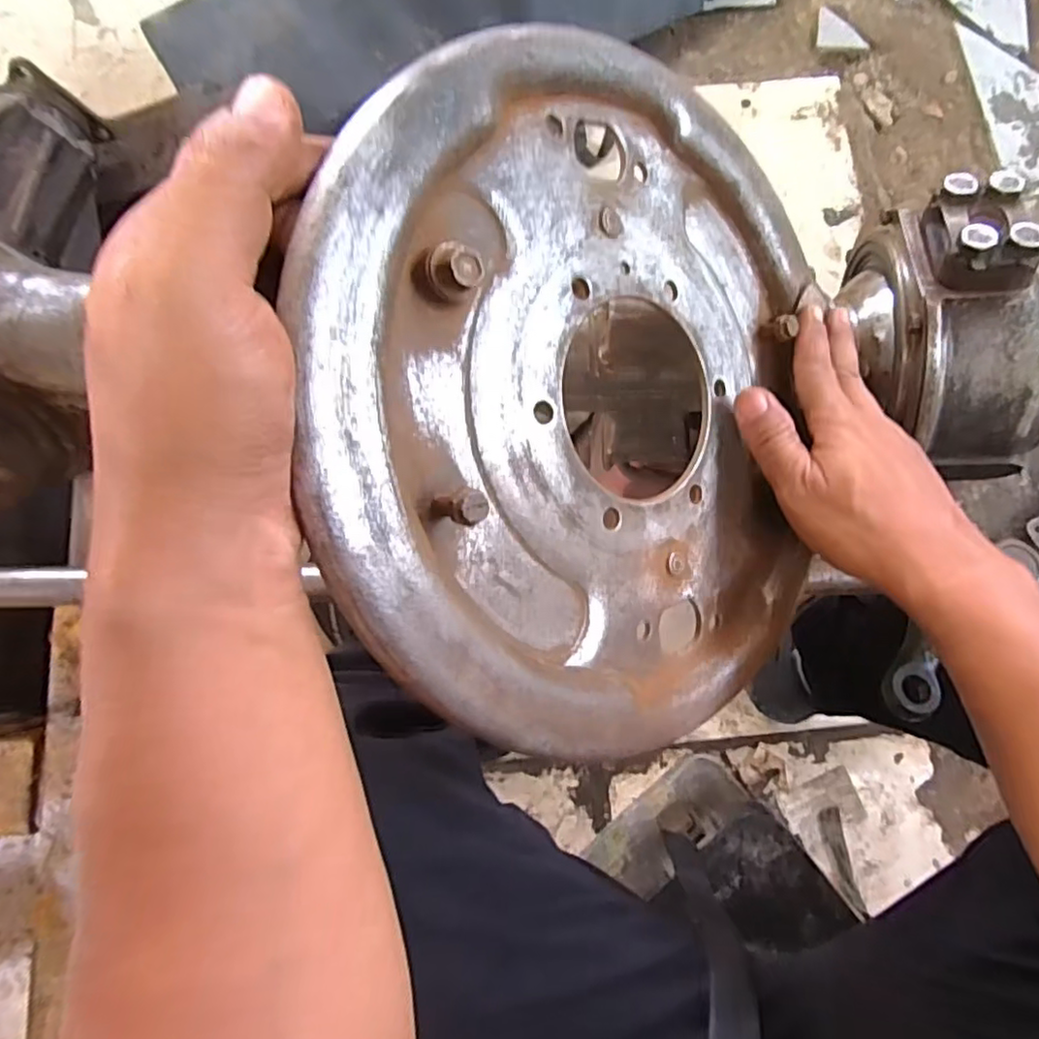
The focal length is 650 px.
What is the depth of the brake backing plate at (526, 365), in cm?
28.1
